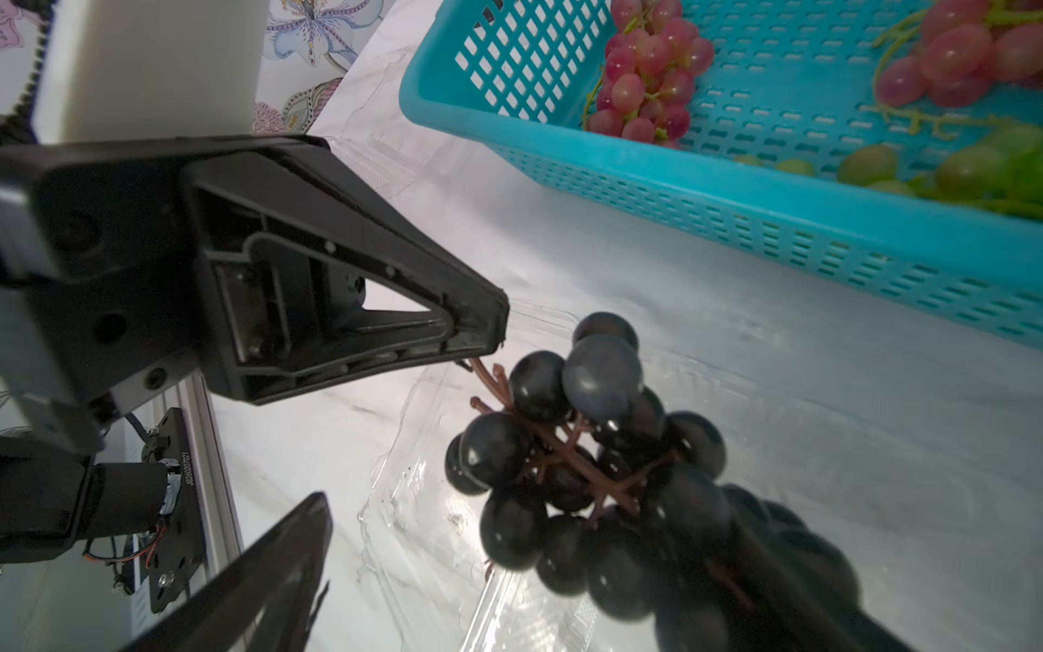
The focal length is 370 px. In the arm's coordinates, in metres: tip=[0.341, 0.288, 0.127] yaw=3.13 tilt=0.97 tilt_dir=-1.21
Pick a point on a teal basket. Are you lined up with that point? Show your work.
Teal basket: at (505, 69)
Spot straight below the gripper: (512, 522)
Error right in the picture ≈ -0.033 m
Error up in the picture ≈ 0.256 m
Picture right, in the arm's axes = (cos(yaw), sin(yaw)) = (cos(3.13), sin(3.13)) = (-1.000, 0.012)
Picture up, in the arm's axes = (-sin(yaw), cos(yaw)) = (-0.012, -1.000)
Move = error right × picture right + error up × picture up = -0.033 × (-1.000, 0.012) + 0.256 × (-0.012, -1.000) = (0.030, -0.256) m
Goal = tip + move = (0.341, 0.288) + (0.030, -0.256) = (0.371, 0.032) m
Distance to move = √(0.030² + (-0.256)²) = 0.258 m
Lined up (within 0.02 m)? 0.258 ≥ 0.02, so no
